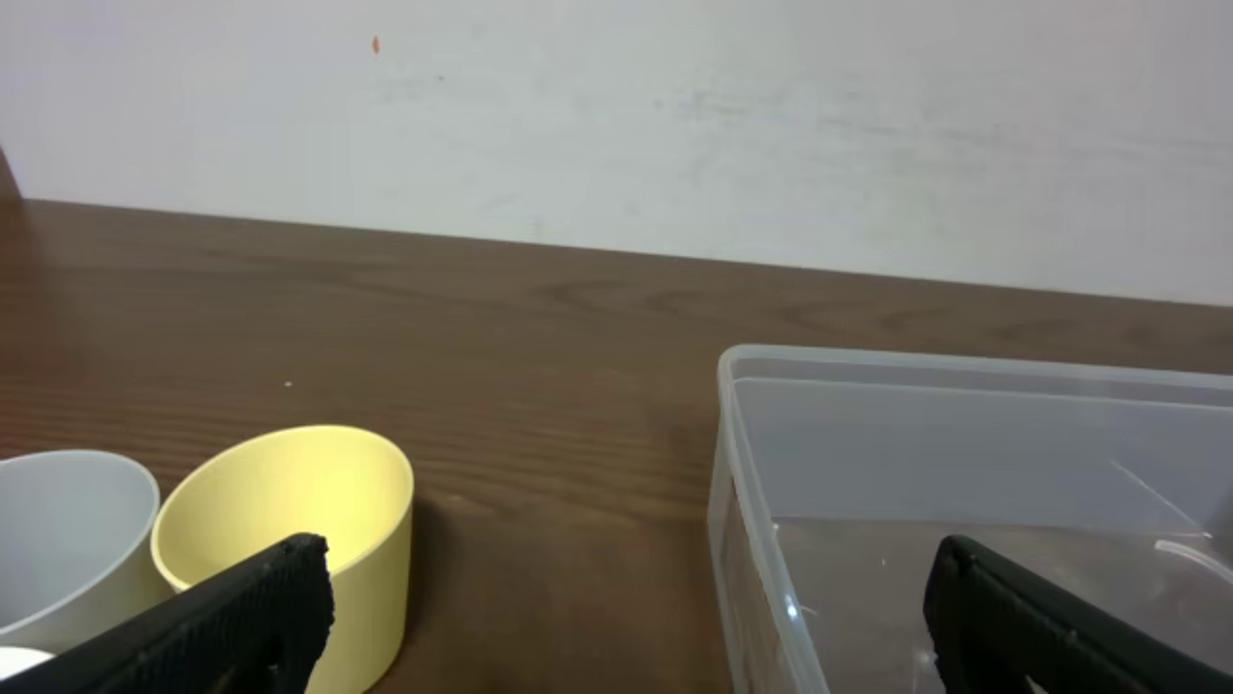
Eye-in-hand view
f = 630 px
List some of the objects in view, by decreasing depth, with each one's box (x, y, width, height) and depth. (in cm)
1. clear plastic bin: [709, 345, 524, 349]; 31.9 cm
2. yellow plastic cup: [150, 426, 264, 268]; 24.2 cm
3. white plastic cup: [0, 451, 171, 203]; 22.2 cm

